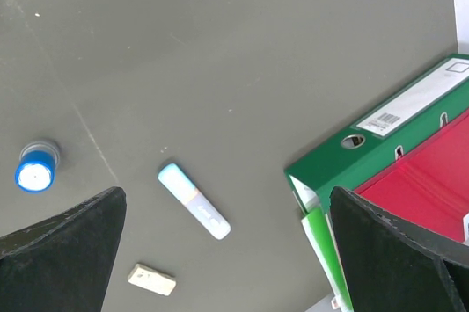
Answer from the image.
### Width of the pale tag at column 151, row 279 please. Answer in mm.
25 millimeters or so.

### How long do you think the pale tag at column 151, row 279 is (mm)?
That's around 58 millimeters.

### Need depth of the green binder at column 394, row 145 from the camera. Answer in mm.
Its depth is about 412 millimeters.

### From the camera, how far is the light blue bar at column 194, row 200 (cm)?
Maybe 38.8 centimeters.

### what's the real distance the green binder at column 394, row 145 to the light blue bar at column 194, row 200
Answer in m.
Around 0.247 meters, point to point.

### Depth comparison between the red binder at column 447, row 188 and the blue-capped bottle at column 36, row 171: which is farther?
The red binder is farther.

